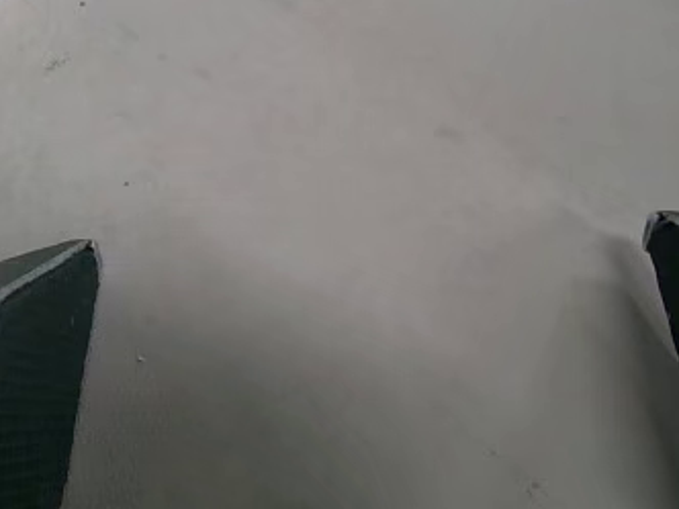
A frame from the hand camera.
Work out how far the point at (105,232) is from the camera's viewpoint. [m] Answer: The camera depth at the point at (105,232) is 0.109 m.
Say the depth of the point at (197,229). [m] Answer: The depth of the point at (197,229) is 0.110 m.
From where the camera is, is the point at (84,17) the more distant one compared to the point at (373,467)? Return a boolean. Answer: true
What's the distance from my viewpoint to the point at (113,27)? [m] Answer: The range from the camera to the point at (113,27) is 0.133 m.
